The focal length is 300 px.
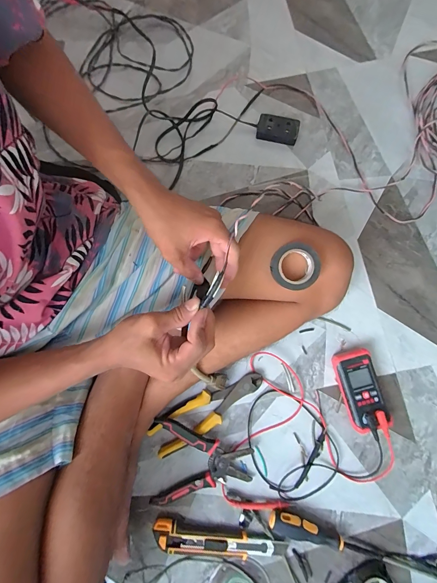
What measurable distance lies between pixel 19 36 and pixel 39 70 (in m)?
0.035

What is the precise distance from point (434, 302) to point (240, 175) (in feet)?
1.364

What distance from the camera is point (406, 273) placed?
0.535 m

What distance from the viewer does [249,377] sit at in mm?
502

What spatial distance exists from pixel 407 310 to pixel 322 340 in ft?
0.527

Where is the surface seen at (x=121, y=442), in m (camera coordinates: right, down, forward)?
(-0.131, 0.203, 0.413)

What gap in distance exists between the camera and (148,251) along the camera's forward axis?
39.3 centimetres

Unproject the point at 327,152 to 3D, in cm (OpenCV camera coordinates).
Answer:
(21.4, -27.4, 57.2)

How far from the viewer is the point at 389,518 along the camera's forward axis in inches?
18.74

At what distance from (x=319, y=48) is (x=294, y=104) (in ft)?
0.494

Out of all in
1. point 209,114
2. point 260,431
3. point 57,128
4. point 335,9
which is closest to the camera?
point 57,128

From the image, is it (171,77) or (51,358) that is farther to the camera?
(171,77)

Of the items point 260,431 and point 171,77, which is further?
point 171,77

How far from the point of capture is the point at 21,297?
1.090 ft

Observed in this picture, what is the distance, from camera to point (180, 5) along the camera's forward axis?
62.3cm

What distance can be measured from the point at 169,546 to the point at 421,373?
481 mm

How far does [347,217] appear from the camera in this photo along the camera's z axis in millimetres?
555

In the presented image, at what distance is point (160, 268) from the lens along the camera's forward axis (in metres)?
0.391

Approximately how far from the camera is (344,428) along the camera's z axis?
497mm

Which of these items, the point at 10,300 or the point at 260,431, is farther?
the point at 260,431

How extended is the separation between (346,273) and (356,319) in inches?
6.15

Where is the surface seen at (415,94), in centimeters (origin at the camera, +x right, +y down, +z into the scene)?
(39.7, -39.9, 58.5)

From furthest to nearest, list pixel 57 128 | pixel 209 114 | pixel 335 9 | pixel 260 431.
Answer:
pixel 335 9 > pixel 209 114 > pixel 260 431 > pixel 57 128
